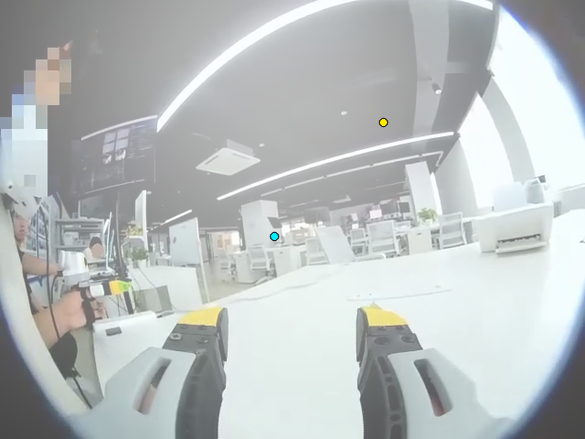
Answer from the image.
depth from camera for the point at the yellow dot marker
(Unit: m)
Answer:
2.87
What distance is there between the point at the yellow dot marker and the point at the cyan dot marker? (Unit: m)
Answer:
3.72
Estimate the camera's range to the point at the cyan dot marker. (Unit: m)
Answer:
5.01
